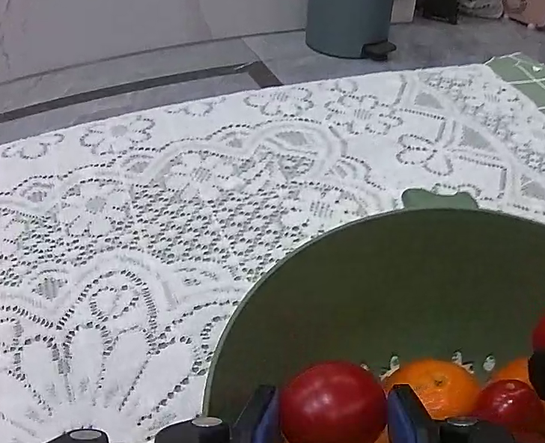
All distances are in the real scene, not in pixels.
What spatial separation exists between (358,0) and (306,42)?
0.762ft

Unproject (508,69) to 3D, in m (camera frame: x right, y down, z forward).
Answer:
(0.252, -0.170, 0.555)

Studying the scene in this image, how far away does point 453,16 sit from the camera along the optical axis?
6.174 ft

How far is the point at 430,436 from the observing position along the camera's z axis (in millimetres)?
105

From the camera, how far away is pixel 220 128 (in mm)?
436

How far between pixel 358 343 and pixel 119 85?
1.341 m

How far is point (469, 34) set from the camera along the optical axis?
5.957 ft

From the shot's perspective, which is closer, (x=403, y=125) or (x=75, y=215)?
(x=75, y=215)

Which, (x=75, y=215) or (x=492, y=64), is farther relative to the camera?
(x=492, y=64)

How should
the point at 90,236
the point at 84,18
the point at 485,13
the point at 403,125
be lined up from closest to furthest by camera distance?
the point at 90,236
the point at 403,125
the point at 84,18
the point at 485,13

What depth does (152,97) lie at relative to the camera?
4.507ft

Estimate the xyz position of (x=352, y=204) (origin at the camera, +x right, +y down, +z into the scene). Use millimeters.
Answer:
(52, -11, 363)

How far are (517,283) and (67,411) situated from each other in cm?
21.8

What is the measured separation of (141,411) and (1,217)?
0.190 m

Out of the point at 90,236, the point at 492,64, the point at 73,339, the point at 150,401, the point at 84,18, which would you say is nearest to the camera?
the point at 150,401

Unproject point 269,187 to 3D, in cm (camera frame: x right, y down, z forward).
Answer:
(-0.2, -2.3, 37.8)

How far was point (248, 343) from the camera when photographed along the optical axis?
0.188m

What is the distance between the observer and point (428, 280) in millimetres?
240

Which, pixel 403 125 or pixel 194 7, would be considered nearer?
pixel 403 125

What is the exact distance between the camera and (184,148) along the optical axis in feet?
1.361

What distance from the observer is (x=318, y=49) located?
161.6 centimetres

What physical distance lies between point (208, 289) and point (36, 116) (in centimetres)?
120.6

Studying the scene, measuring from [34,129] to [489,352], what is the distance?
49.86 inches
